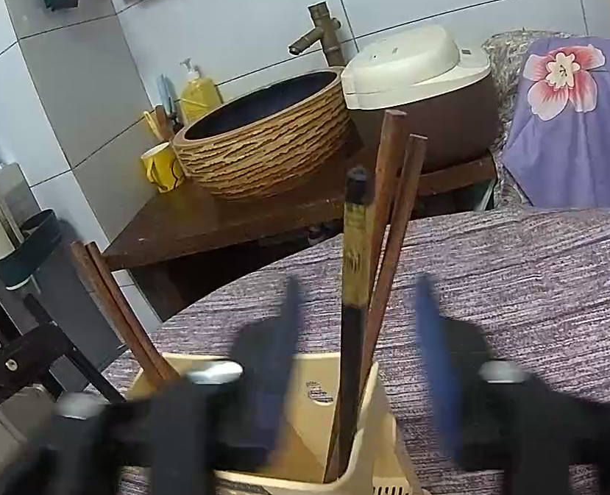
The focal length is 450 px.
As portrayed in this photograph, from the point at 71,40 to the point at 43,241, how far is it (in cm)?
46.4

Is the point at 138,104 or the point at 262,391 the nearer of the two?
the point at 262,391

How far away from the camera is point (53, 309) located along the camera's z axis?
92.0cm

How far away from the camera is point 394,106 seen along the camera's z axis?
0.60m

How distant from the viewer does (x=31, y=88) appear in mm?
771

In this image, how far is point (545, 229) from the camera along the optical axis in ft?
1.43

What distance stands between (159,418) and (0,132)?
1057 millimetres

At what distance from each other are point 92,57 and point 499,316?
1.04m

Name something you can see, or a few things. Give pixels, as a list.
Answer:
- black chopstick (354, 286)

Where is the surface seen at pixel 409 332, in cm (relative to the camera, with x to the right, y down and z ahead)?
(9.5, 8.1, 41.1)

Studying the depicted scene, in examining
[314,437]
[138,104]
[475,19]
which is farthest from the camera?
[138,104]

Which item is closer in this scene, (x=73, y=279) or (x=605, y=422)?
(x=605, y=422)

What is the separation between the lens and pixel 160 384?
0.24 m

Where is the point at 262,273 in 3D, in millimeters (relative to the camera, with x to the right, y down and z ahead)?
(-56, 35, 597)

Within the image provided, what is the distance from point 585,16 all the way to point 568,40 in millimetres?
427

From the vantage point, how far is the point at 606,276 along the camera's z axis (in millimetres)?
348

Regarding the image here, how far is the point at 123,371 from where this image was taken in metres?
0.52

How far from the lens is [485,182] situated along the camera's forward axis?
669 mm
